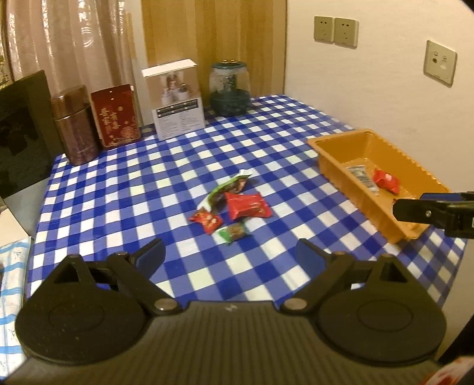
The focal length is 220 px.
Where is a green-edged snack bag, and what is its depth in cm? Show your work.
Position in the image: (234, 232)
Opposite edges: (222, 238), (244, 226)
Size in the image = √((244 − 222)² + (238 − 226)²) = 25 px
Actual size ≈ 3.5 cm
Distance = focal length × actual size / size in the image = 220 × 3.5 / 25 = 30.8 cm
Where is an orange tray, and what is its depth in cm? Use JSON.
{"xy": [356, 147], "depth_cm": 44.3}
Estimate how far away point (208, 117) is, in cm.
64.9
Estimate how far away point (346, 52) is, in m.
0.492
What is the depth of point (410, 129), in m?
0.409
